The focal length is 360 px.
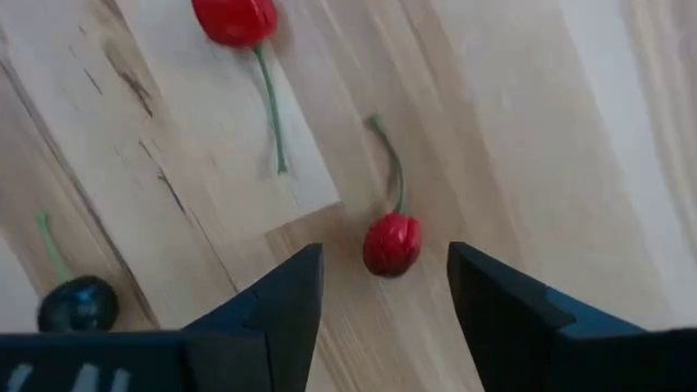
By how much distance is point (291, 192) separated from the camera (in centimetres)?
12.5

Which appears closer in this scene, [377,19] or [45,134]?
[377,19]

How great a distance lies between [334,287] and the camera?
0.13 meters

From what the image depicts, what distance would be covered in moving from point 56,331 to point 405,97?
0.14 metres

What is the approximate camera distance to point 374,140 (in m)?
0.12

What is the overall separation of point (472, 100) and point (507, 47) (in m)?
0.02

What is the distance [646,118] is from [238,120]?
13.1cm

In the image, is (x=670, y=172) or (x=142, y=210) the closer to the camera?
(x=670, y=172)

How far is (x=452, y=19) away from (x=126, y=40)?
4.34 inches

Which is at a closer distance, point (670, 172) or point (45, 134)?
point (670, 172)

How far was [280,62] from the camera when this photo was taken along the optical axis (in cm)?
11.9

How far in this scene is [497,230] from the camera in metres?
0.12

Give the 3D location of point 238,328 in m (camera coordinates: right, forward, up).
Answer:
(-0.018, 0.059, -0.022)

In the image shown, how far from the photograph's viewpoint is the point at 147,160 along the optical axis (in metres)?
0.13

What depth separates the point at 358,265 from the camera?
0.13 m

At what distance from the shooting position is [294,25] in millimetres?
117

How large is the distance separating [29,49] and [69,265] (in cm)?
8.0

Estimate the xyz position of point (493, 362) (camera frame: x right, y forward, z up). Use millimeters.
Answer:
(32, 79, -37)

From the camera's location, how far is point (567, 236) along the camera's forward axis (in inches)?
4.54

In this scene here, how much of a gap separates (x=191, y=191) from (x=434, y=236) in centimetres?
8.7

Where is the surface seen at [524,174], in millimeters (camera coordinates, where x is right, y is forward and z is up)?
(57, 114, 7)
